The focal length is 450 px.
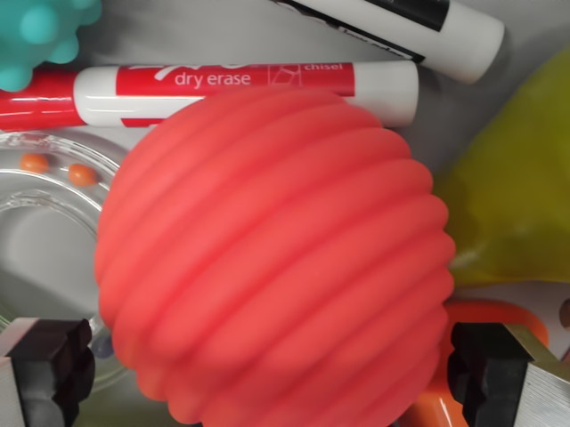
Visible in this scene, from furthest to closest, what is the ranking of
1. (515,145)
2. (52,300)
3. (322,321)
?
(52,300) > (515,145) > (322,321)

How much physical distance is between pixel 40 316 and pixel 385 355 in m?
0.126

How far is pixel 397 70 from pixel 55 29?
85 millimetres

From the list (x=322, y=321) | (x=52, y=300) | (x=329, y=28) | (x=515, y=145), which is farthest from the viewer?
(x=52, y=300)

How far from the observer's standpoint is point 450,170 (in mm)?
127

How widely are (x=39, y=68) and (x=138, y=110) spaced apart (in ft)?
0.102

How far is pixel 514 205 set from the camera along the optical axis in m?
0.108

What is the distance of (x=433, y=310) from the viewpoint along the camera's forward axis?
8.9cm

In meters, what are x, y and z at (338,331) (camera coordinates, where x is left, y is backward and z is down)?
(-0.008, -0.075, 0.019)

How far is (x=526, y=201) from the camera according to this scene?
106 mm

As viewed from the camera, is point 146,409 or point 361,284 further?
point 146,409

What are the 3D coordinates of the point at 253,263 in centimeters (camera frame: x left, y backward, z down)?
(0.6, -7.3, 0.8)

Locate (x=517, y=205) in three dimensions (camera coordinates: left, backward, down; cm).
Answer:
(-5.3, -10.7, -0.2)

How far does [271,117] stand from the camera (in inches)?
3.38

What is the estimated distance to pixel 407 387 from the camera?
0.285ft

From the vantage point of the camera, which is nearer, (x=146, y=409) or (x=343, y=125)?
(x=343, y=125)

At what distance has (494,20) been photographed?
12.3cm

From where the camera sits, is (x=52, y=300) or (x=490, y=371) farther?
(x=52, y=300)

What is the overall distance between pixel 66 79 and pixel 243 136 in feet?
0.242

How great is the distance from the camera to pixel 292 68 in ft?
0.411

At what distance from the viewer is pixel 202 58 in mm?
135

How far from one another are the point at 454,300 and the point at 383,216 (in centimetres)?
8.4

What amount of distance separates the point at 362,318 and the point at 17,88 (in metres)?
0.094
